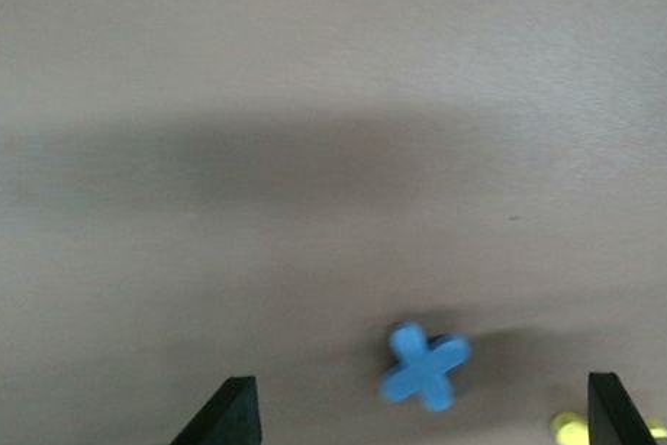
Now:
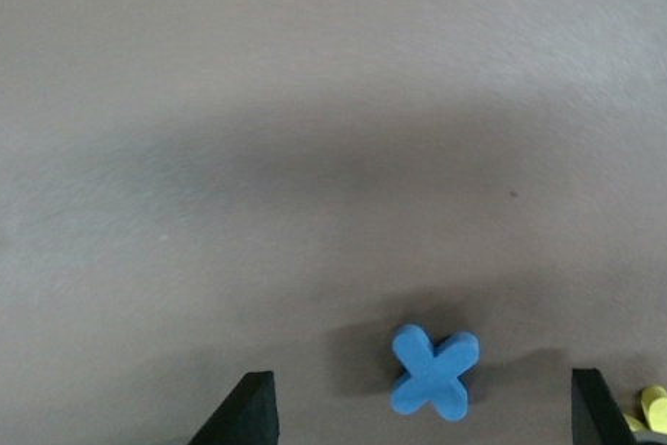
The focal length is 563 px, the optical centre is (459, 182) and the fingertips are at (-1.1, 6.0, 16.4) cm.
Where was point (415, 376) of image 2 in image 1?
[406, 367]
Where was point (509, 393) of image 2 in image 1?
[488, 390]
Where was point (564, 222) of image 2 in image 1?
[555, 247]
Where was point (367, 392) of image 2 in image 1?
[359, 378]
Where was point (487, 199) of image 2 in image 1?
[491, 220]
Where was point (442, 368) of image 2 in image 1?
[432, 363]
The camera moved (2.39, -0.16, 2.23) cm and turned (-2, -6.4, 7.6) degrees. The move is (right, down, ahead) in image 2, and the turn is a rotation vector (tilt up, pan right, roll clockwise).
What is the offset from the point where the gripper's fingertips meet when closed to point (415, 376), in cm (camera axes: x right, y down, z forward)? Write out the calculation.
Match in image 1: (406, 367)
Lens distortion: small
Without the rotation = (406, 367) rotated by (2, 6.4, -7.6) degrees = (492, 346)
Disparity in x = 492 - 415 = 77 px
Pixels from centre = 492 - 459 = 33 px
Depth = (focal length · move right - pixels from centre · move ahead) / disparity = (563 · 2.39 - 33 · 2.23) / 77 = (1345.57 - 73.59) / 77 = 1271.98 / 77 = 16.5 cm
Right of the camera = (x - centre x) · depth / focal length = (415 - 459) · 16.5 / 563 = -1.3 cm
Down from the camera = (y - centre y) · depth / focal length = (376 - 182) · 16.5 / 563 = 5.7 cm
Offset = (right, down, depth) - fingertips = (-1.3, 5.7, 16.5) - (-1.1, 6.0, 16.4) = (-0.2, -0.3, 0.1) cm
Would the fingertips close on that exact spot? yes
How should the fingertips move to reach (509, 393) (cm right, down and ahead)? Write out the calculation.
Match in image 1: (488, 390)
Lens distortion: small
Without the rotation = (488, 390) rotated by (2, 6.4, -7.6) degrees = (577, 361)
Disparity in x = 577 - 509 = 68 px
Pixels from centre = 577 - 459 = 118 px
Depth = (focal length · move right - pixels from centre · move ahead) / disparity = (563 · 2.39 - 118 · 2.23) / 68 = (1345.57 - 263.14) / 68 = 1082.43 / 68 = 15.9 cm
Right of the camera = (x - centre x) · depth / focal length = (509 - 459) · 15.9 / 563 = 1.4 cm
Down from the camera = (y - centre y) · depth / focal length = (393 - 182) · 15.9 / 563 = 6.0 cm
Offset = (right, down, depth) - fingertips = (1.4, 6.0, 15.9) - (-1.1, 6.0, 16.4) = (2.5, 0.0, -0.5) cm
Would the fingertips close on that exact spot? maybe
